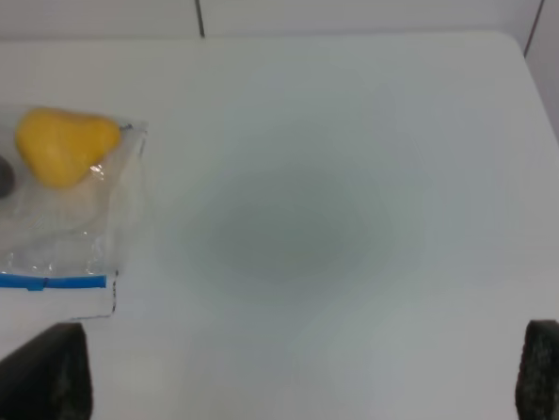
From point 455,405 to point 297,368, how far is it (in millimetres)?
114

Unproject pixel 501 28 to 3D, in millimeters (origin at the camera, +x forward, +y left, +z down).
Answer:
(650, -251, -205)

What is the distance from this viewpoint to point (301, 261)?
478 mm

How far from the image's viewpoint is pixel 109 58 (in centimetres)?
65.6

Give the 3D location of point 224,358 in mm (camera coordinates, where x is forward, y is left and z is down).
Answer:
(431, 42, 113)

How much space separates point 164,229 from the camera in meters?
0.507

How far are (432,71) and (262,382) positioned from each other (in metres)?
0.380

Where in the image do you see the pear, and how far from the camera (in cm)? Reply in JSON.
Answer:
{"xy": [63, 144], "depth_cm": 49.0}

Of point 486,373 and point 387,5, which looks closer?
point 486,373

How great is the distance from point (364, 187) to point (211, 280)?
0.164 metres

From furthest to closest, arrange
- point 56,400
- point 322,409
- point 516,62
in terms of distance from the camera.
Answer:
point 516,62, point 322,409, point 56,400

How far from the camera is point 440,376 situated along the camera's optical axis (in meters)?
0.413

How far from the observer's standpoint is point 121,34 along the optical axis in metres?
0.680

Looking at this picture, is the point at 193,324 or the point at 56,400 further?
the point at 193,324

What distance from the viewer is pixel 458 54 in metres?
0.625

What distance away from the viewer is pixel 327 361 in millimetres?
424

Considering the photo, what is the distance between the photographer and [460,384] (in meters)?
0.408

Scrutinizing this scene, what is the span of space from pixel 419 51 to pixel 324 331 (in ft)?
1.156
